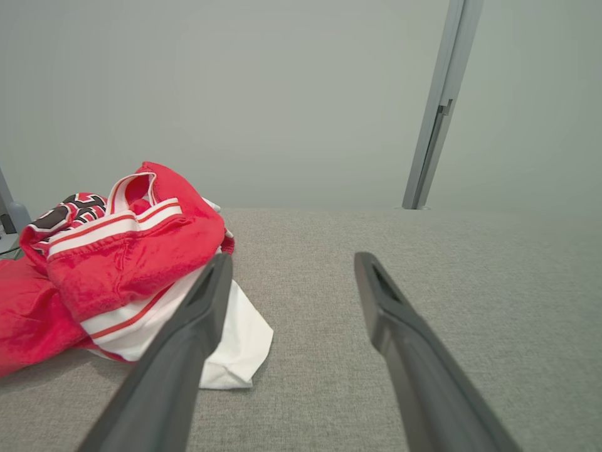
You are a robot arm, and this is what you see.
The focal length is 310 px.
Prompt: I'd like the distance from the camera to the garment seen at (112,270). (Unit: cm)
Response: Its depth is about 19.4 cm.

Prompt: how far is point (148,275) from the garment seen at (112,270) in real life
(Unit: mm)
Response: It comes to 23 mm.

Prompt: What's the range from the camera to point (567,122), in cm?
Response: 73.3 cm.

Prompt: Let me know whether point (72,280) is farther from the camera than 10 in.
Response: No

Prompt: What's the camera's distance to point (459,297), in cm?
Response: Roughly 29.0 cm.

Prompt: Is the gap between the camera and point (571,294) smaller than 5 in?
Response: No

